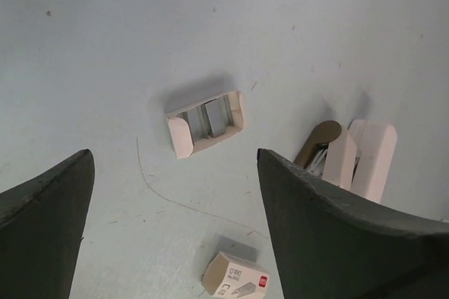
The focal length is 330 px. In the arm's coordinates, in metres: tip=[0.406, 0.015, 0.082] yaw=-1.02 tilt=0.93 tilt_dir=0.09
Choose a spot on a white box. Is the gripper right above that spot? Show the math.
White box: pixel (236, 279)
Where the gripper would land: (119, 137)
Error right in the image ~ 0.087 m
Error up in the image ~ -0.116 m
Image right, in the arm's axes = (cos(yaw), sin(yaw)) = (cos(-1.02), sin(-1.02)) = (0.523, -0.852)
Image up, in the arm's axes = (-sin(yaw), cos(yaw)) = (0.852, 0.523)
Move = error right * image right + error up * image up = 0.087 * (0.523, -0.852) + (-0.116) * (0.852, 0.523) = (-0.053, -0.135) m
Goal = tip + move = (0.406, 0.015) + (-0.053, -0.135) = (0.353, -0.120) m
Length of the move = sqrt((-0.053)**2 + (-0.135)**2) = 0.145 m
Lined up (within 0.02 m)? 0.145 >= 0.02, so no
